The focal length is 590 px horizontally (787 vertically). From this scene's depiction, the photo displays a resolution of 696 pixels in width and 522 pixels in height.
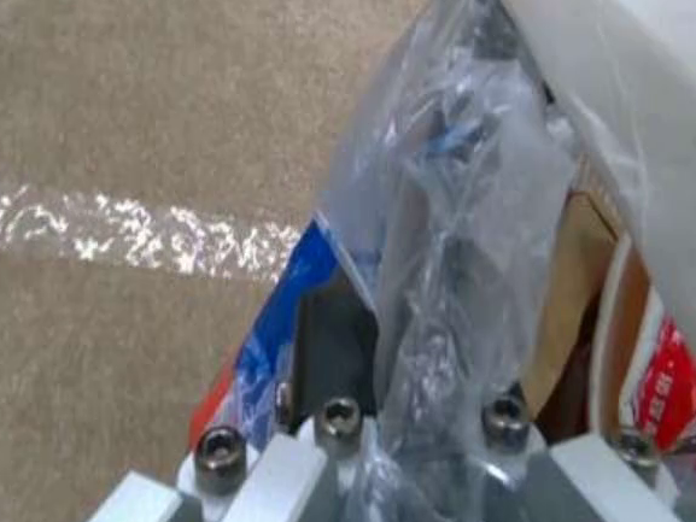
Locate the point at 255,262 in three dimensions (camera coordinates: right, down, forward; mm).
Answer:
(-77, 0, 478)

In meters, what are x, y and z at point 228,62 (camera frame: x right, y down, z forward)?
(-0.110, -0.137, 0.534)

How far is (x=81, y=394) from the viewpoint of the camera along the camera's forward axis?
39.1 centimetres

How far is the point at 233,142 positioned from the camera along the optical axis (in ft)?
1.667

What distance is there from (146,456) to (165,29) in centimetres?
28.5

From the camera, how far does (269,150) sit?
0.521 meters

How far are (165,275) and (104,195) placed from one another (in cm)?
6.7

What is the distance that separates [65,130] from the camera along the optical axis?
44.8 centimetres

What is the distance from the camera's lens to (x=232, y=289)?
1.515 feet

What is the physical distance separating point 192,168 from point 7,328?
16.8 cm

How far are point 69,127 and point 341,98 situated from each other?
0.250 metres

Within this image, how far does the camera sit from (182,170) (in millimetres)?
478

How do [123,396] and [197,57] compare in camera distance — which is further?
[197,57]

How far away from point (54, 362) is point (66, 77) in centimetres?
18.0

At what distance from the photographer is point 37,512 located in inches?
14.09

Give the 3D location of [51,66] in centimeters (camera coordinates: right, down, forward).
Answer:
(-23.9, -11.7, 46.1)

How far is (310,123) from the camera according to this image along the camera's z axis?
0.551 metres

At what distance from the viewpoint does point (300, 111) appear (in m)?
0.550

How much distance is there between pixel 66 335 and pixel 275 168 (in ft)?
0.667

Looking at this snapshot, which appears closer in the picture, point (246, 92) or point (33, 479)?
point (33, 479)

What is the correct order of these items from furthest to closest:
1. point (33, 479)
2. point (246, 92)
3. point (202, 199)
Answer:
point (246, 92) > point (202, 199) > point (33, 479)

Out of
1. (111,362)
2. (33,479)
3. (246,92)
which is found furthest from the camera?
(246,92)
